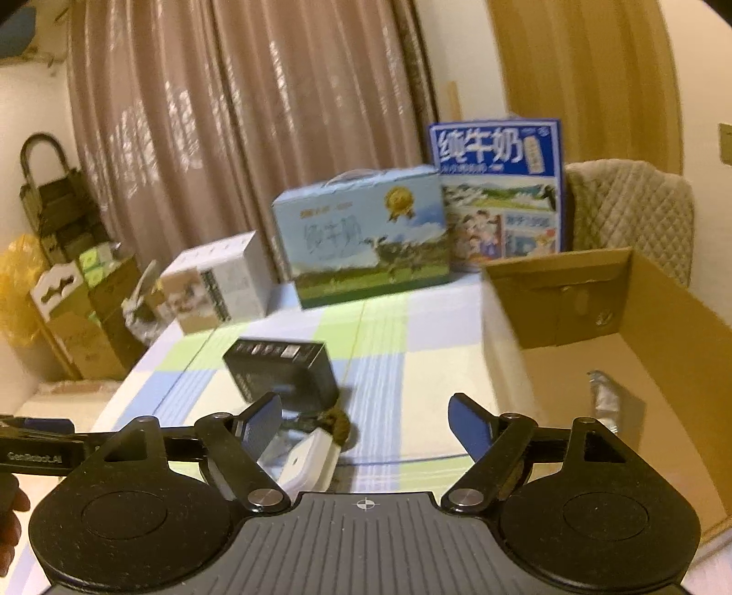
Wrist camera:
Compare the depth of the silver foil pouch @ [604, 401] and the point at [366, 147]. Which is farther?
The point at [366, 147]

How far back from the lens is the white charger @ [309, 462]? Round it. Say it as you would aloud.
Twenty-seven centimetres

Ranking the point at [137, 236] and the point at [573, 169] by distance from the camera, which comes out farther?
The point at [137, 236]

